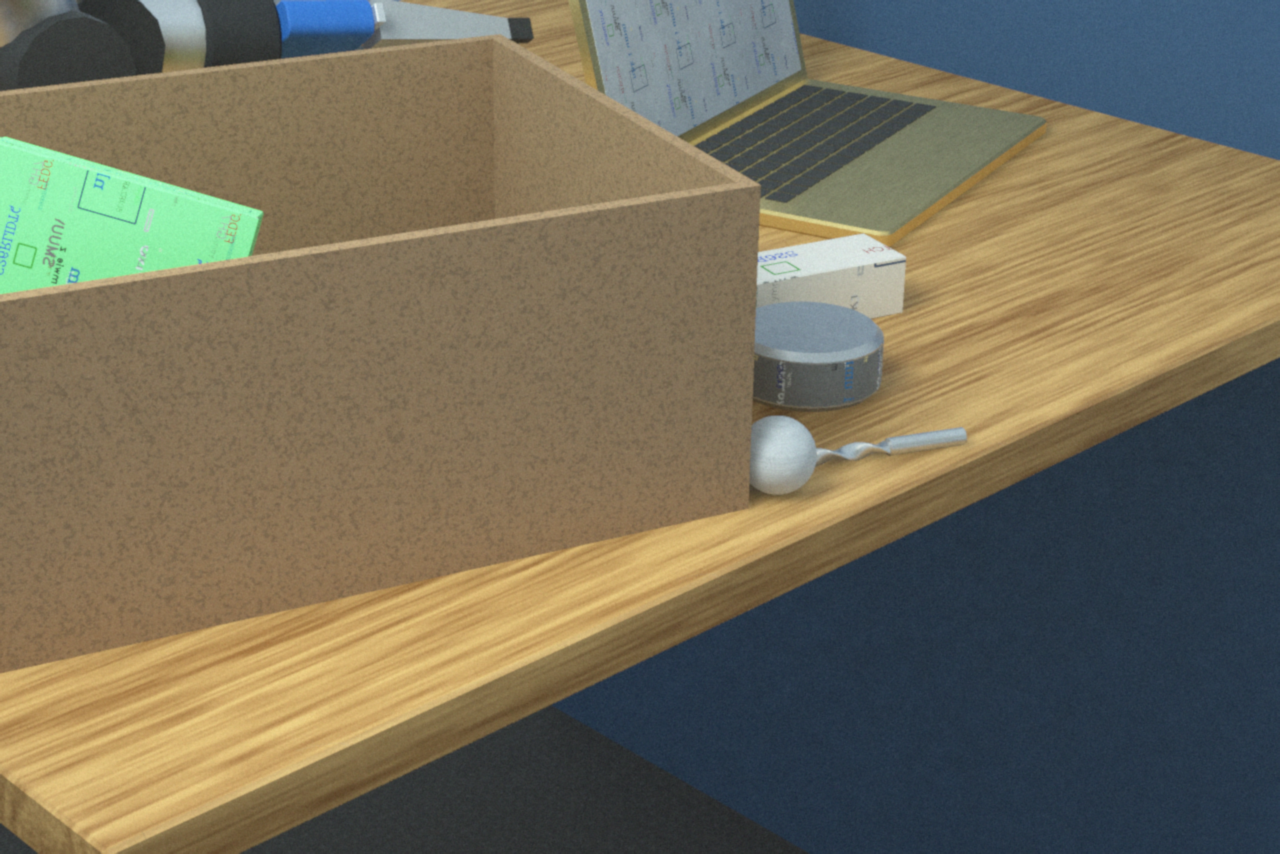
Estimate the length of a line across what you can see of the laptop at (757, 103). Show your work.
Real span ≈ 28.9 cm
Edge pixels: (572, 17), (956, 197)
Span in the image = sqrt((956 - 572)^2 + (197 - 17)^2) = 424 px
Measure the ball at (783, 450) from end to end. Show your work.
Real span ≈ 3.8 cm
Edge pixels: (782, 493), (784, 417)
Span in the image = sqrt((784 - 782)^2 + (493 - 417)^2) = 76 px
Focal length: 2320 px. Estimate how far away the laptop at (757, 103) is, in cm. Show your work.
Distance from the camera = focal length * real span / span in the image = 2320 * 28.9 / 424 = 158.1 cm
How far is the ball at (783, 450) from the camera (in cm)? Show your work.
Distance from the camera = focal length * real span / span in the image = 2320 * 3.8 / 76 = 116.0 cm
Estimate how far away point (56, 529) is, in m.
0.990
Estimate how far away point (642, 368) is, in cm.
109.8
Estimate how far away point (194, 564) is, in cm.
102.7
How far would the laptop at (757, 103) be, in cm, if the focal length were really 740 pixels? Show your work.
Distance from the camera = focal length * real span / span in the image = 740 * 28.9 / 424 = 50.4 cm
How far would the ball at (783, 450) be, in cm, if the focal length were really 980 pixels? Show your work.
Distance from the camera = focal length * real span / span in the image = 980 * 3.8 / 76 = 49.0 cm
